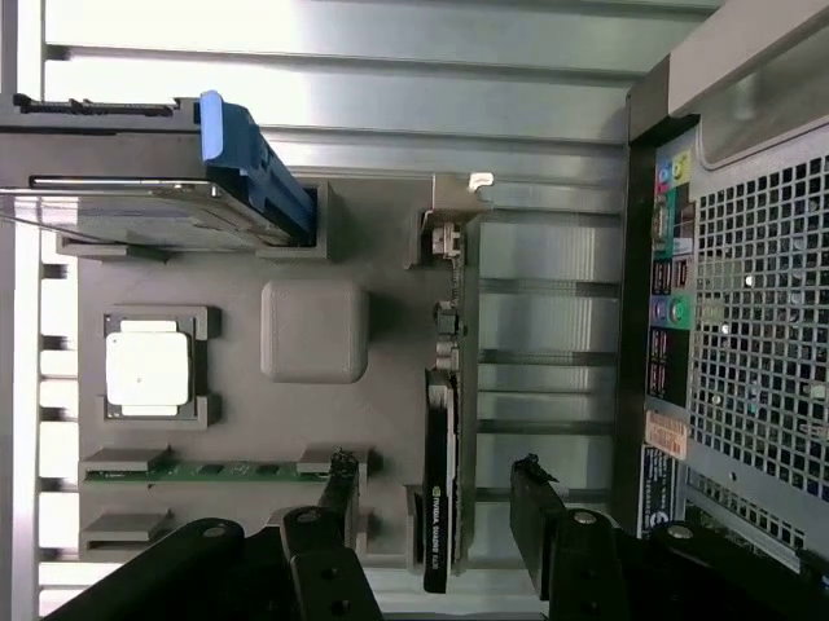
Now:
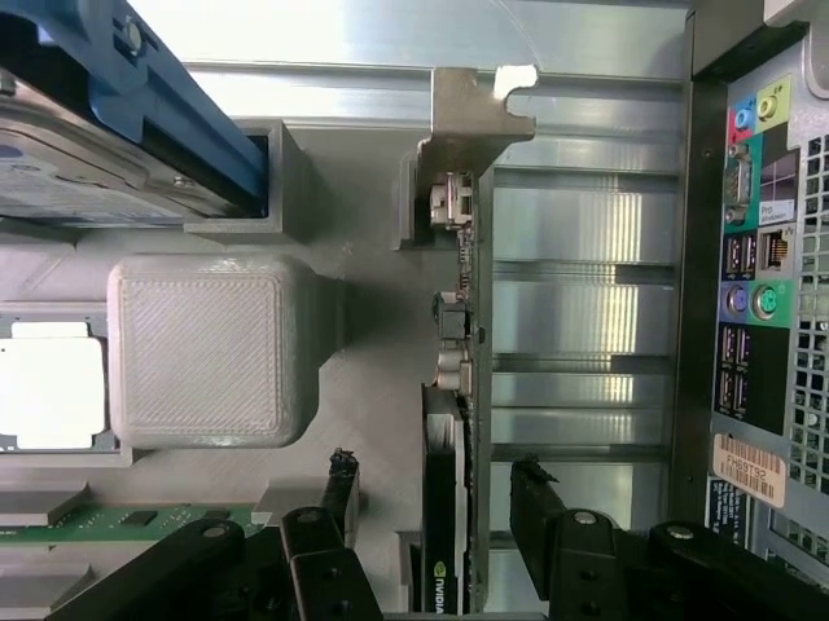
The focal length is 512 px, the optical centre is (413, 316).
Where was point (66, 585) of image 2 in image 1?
[154, 520]
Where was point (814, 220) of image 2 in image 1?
[703, 253]
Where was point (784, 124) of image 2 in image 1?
[687, 183]
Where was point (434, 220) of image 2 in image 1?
[435, 251]
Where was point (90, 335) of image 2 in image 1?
[178, 331]
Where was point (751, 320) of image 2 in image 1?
[669, 324]
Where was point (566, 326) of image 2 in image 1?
[536, 329]
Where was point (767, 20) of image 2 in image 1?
[670, 113]
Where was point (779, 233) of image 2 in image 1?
[685, 261]
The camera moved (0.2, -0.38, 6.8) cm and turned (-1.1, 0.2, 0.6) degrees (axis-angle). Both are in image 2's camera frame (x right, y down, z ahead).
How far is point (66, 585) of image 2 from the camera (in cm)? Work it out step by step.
Match in image 1: (154, 520)
Lens distortion: small
Without the rotation = (154, 520) rotated by (1.1, -0.2, -0.6) degrees = (156, 512)
Parallax in x = 156 − 66 = 90 px
Pixels from centre = 156 − 413 = -257 px
Depth = (focal length × move right − pixels from centre × move ahead) ÷ parallax = (512 × 0.2 − (-257) × 6.8) ÷ 90 = (102.4 − (-1747.6)) ÷ 90 = 1850 ÷ 90 = 20.6 cm
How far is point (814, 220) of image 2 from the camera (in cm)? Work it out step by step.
Match in image 1: (703, 253)
Lens distortion: small
Without the rotation = (703, 253) rotated by (1.1, -0.2, -0.6) degrees = (701, 240)
Parallax in x = 701 − 814 = -113 px
Pixels from centre = 701 − 413 = 288 px
Depth = (focal length × move right − pixels from centre × move ahead) ÷ parallax = (512 × 0.2 − 288 × 6.8) ÷ (-113) = (102.4 − 1958.4) ÷ (-113) = -1856 ÷ (-113) = 16.4 cm
